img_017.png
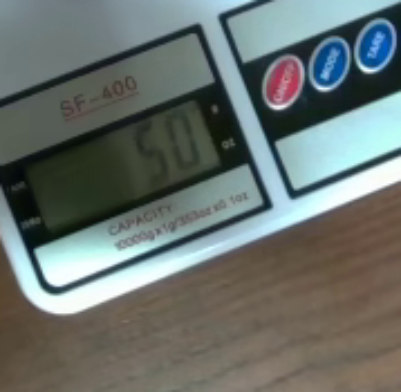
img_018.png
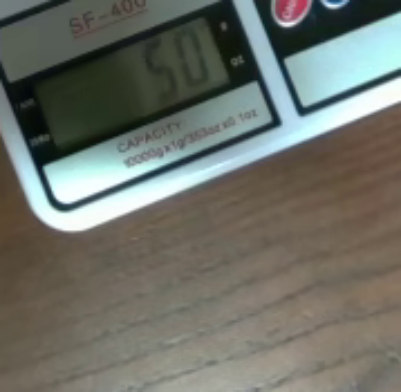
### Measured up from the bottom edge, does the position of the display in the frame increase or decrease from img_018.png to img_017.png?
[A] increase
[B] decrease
B

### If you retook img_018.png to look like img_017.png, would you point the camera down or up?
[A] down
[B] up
B

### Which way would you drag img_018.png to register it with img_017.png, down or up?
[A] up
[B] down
B

